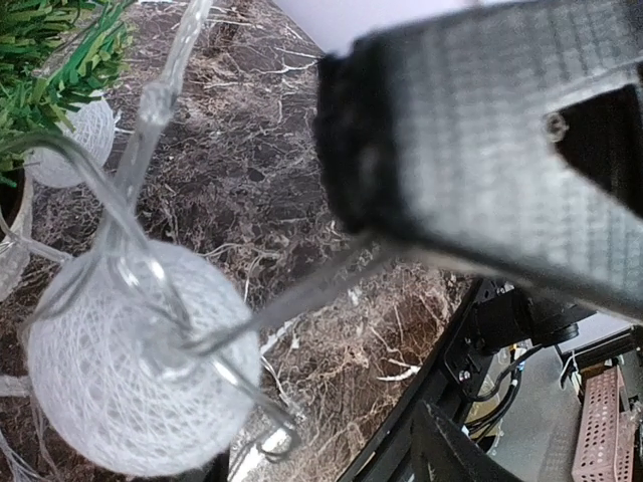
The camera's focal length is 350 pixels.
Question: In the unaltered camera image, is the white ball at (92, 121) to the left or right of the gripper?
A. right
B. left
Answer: B

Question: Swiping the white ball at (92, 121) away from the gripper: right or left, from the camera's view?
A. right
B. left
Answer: B

